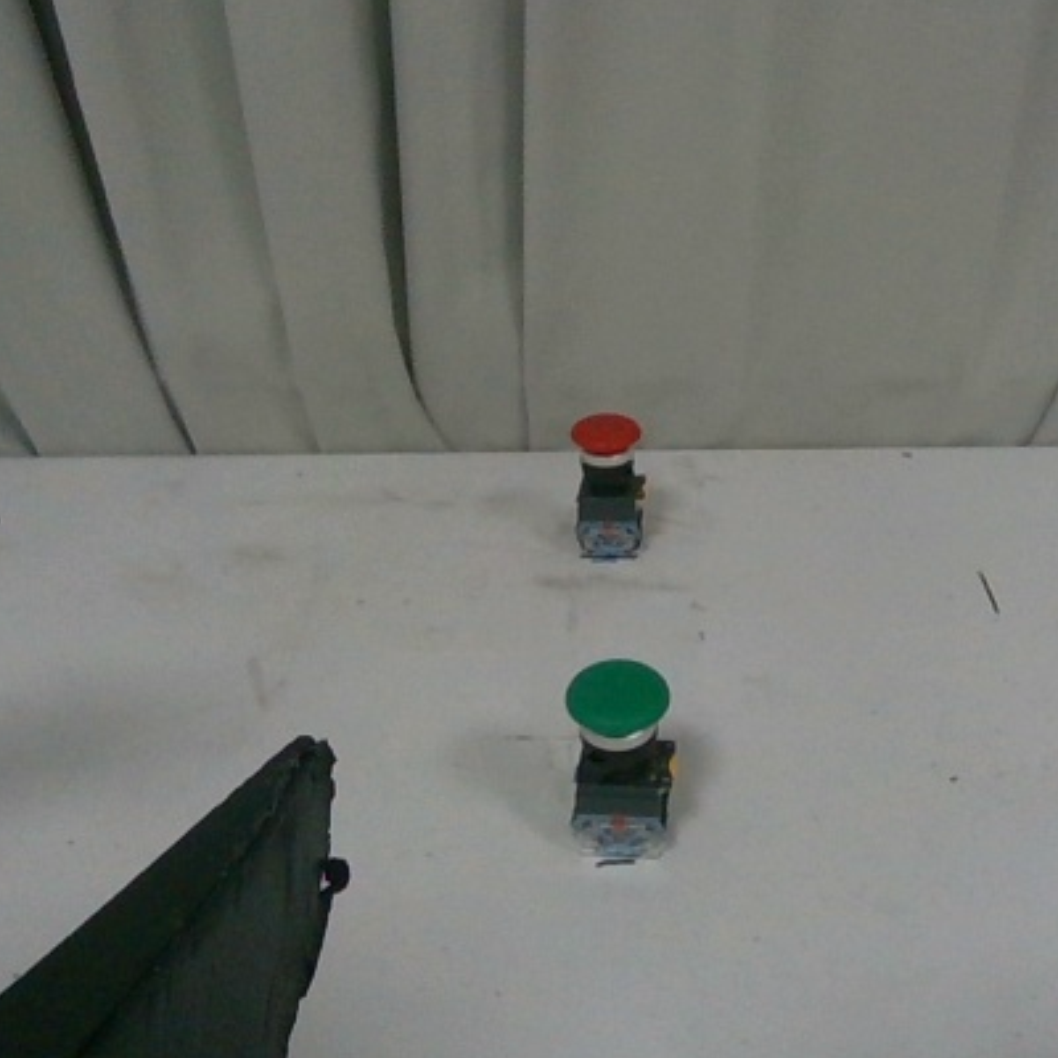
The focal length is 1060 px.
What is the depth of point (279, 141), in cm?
57.2
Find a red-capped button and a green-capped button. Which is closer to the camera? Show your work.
Red-capped button: pixel (609, 432), depth ≈ 57.6 cm
Green-capped button: pixel (620, 696), depth ≈ 38.7 cm
Depths: 38.7 < 57.6
Closer: green-capped button
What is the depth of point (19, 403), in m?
0.693
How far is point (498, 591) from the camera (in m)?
0.579
